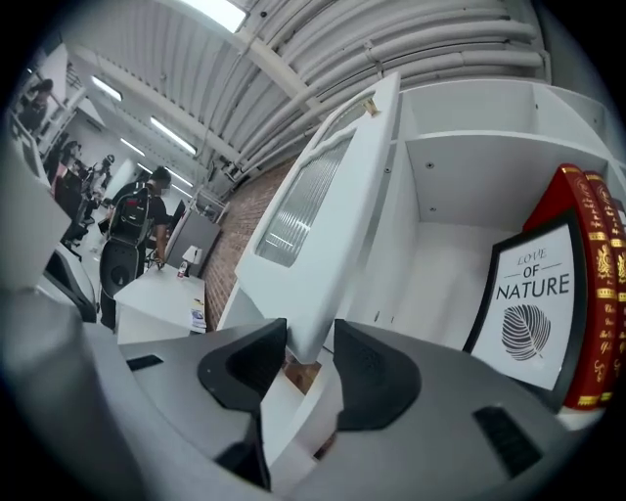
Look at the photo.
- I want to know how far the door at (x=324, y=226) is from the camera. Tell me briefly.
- In this image, the depth of the door at (x=324, y=226) is roughly 12.9 centimetres.
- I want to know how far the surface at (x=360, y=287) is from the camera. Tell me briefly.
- In this image, the depth of the surface at (x=360, y=287) is roughly 13.3 centimetres.
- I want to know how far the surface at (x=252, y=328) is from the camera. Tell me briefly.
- In this image, the depth of the surface at (x=252, y=328) is roughly 7.7 centimetres.
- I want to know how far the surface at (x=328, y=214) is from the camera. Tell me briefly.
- In this image, the depth of the surface at (x=328, y=214) is roughly 13.1 centimetres.
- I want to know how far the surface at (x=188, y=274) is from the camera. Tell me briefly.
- In this image, the depth of the surface at (x=188, y=274) is roughly 140.7 centimetres.
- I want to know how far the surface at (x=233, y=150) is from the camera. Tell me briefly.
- In this image, the depth of the surface at (x=233, y=150) is roughly 230.5 centimetres.
